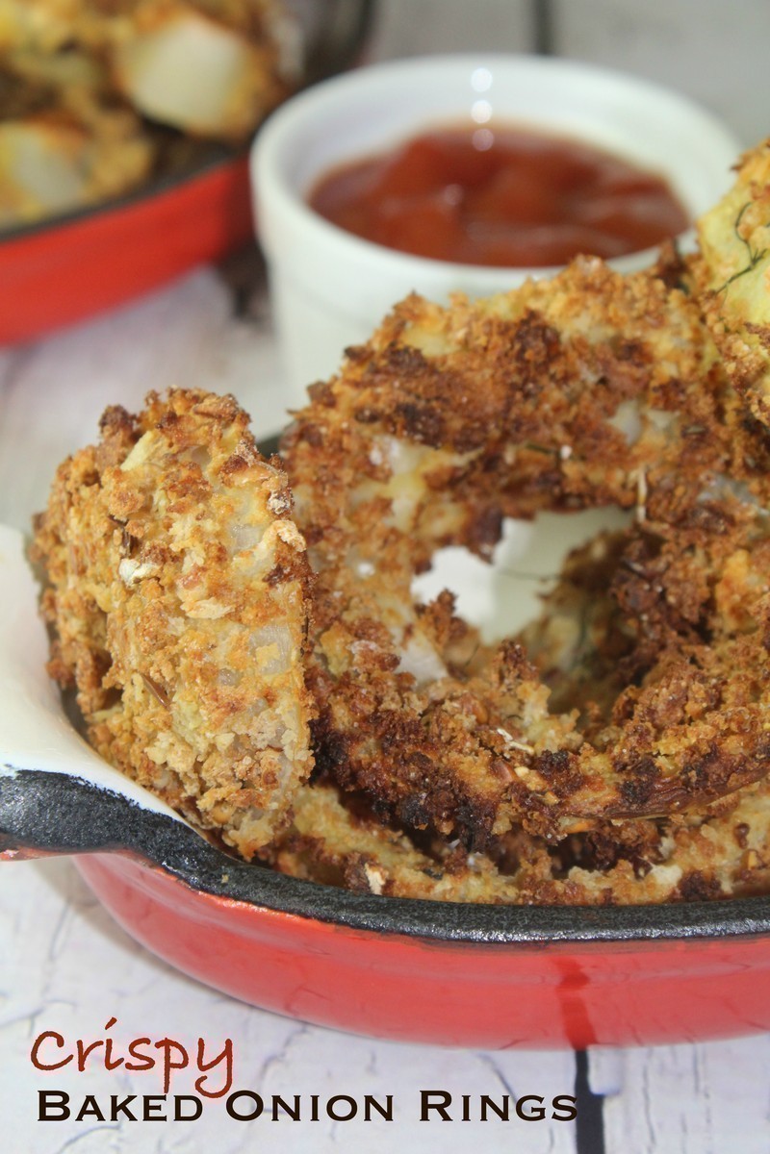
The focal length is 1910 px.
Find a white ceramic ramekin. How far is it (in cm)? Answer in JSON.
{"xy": [404, 106], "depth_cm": 38.0}
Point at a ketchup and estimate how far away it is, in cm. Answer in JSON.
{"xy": [499, 197], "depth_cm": 35.0}
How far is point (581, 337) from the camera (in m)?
0.267
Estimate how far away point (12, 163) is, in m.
0.371
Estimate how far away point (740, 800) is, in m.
0.248
